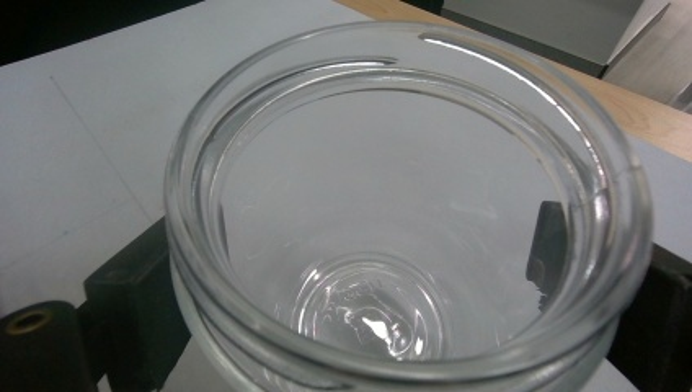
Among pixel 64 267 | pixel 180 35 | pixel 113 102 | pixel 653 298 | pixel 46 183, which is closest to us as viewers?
pixel 653 298

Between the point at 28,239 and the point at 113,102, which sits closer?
the point at 28,239

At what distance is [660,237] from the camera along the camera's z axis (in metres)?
0.206

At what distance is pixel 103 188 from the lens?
238mm

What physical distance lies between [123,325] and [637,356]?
98 millimetres

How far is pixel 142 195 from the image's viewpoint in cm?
23.5

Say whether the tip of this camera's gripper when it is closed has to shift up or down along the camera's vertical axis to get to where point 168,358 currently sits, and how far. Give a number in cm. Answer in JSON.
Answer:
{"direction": "down", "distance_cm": 2.4}

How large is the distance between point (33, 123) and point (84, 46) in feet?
0.380

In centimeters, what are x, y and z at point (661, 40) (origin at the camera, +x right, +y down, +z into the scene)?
(125.6, -62.1, 139.5)

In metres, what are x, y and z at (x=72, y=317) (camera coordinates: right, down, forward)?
(-0.043, 0.019, 0.056)

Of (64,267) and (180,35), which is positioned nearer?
(64,267)

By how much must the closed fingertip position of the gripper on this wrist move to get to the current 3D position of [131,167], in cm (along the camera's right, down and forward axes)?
(-16.0, -2.9, 13.8)

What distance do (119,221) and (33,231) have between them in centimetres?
5.2

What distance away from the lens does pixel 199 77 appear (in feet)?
1.050

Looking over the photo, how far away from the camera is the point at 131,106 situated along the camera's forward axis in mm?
293

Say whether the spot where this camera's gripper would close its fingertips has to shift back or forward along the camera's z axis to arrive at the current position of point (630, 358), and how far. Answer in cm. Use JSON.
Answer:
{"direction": "back", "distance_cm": 4.1}

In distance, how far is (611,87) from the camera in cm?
33.4

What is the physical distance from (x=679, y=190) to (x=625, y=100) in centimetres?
13.3

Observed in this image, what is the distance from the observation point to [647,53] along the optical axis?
1337 millimetres

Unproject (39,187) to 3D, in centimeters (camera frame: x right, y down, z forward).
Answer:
(-20.8, -0.7, 24.0)

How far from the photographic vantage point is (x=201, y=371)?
166mm

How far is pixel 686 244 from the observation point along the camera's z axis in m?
0.201

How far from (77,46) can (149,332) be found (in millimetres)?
407

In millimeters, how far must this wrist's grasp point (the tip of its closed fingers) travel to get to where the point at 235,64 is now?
281

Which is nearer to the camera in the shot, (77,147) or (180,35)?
(77,147)

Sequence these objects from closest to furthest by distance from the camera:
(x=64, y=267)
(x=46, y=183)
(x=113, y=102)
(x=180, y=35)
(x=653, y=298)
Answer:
1. (x=653, y=298)
2. (x=64, y=267)
3. (x=46, y=183)
4. (x=113, y=102)
5. (x=180, y=35)
